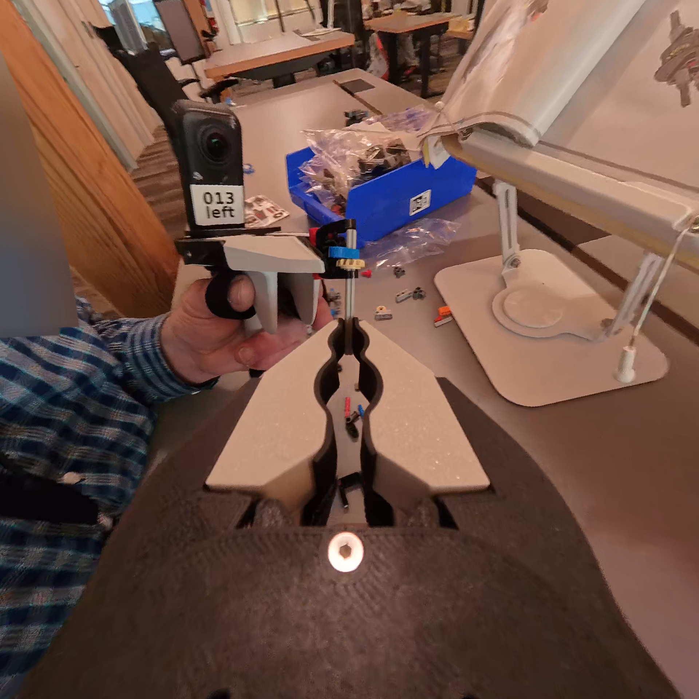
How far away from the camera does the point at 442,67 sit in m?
4.127

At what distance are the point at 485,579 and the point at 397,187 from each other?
0.487 m

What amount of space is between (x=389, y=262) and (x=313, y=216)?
180mm

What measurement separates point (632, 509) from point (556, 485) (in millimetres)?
49

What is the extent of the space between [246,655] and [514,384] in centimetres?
31.4

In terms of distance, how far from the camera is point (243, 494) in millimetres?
63

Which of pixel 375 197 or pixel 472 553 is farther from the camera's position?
pixel 375 197

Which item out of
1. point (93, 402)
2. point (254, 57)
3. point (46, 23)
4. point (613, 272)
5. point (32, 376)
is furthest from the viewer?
point (46, 23)

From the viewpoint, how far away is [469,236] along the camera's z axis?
1.528ft

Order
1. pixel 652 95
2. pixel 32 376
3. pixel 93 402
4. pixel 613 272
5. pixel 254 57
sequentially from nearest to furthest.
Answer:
pixel 652 95
pixel 32 376
pixel 93 402
pixel 613 272
pixel 254 57

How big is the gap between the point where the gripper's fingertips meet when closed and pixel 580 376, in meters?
0.270

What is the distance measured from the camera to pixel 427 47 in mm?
3367

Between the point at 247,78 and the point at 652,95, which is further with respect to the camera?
the point at 247,78

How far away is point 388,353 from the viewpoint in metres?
0.106

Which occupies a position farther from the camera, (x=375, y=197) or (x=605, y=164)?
(x=375, y=197)

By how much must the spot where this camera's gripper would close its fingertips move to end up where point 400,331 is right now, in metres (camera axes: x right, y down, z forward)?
(0.063, -0.007, 0.214)

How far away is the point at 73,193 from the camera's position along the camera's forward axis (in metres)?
0.574

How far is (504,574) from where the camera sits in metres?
0.047

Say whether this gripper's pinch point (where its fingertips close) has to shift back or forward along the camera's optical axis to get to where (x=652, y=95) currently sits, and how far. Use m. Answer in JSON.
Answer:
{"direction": "forward", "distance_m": 0.026}

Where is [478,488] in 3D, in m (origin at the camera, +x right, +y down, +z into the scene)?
(0.028, 0.030, 0.064)

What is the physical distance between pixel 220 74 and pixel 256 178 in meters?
1.190

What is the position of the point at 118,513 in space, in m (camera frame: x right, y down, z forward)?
(-0.207, 0.147, 0.264)

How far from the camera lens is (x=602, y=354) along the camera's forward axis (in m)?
0.302

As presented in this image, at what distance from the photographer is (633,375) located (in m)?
0.182

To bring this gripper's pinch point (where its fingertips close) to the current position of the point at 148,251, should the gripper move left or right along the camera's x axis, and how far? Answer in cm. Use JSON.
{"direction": "left", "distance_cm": 48.0}

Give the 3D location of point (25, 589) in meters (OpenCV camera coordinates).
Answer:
(-0.206, 0.153, 0.187)

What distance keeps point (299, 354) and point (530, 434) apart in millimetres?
256
